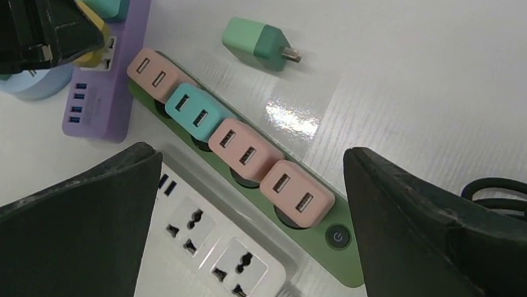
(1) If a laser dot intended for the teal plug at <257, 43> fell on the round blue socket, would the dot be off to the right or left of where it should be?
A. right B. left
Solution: B.
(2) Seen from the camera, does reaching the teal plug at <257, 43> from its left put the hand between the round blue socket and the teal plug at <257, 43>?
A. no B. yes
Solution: B.
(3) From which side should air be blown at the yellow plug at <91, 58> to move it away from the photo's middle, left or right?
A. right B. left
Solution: A.
